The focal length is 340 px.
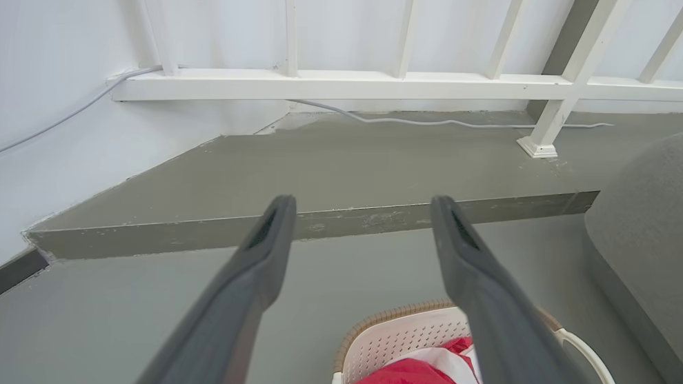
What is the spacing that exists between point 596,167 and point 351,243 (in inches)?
24.24

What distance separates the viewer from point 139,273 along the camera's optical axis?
0.565 metres

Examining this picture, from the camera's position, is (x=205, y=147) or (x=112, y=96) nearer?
(x=112, y=96)

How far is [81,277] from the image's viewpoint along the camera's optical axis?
550 millimetres

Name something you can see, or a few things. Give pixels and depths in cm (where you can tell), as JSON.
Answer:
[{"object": "thin cable", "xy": [414, 123]}, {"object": "white railing", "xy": [352, 84], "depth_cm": 58.3}, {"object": "basket", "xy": [393, 343], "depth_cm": 43.4}]

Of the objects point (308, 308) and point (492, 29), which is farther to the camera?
point (492, 29)

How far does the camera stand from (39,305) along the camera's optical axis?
0.510 m

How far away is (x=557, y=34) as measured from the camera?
2.816ft

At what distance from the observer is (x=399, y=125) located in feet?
2.731

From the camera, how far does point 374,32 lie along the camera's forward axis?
2.562 ft

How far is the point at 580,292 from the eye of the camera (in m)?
0.593

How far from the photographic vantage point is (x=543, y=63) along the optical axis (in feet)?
2.996

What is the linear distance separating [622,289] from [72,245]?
881mm

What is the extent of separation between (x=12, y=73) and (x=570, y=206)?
977 millimetres

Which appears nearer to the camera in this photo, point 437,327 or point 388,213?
point 437,327

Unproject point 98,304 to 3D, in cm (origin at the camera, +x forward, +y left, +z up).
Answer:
(52.1, 37.7, -17.4)

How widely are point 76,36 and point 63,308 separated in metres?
0.399

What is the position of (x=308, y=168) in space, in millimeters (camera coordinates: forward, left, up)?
(683, 68, 48)
